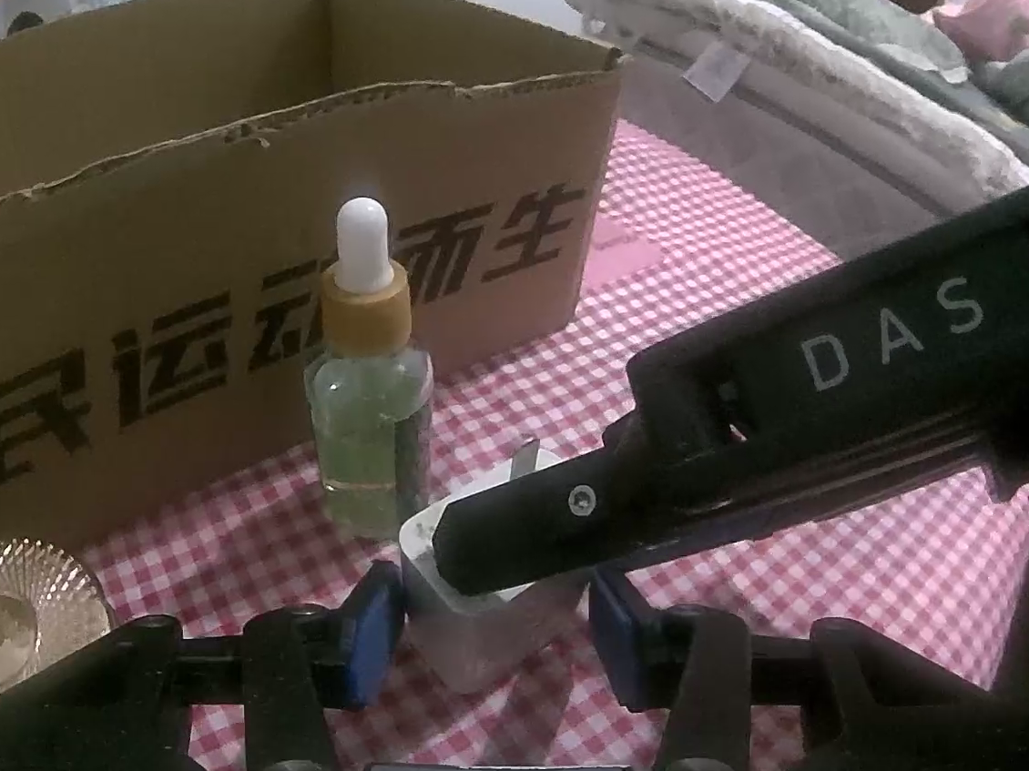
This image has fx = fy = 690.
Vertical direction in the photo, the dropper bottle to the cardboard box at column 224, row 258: up.
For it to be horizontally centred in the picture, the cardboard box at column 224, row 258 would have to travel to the right.
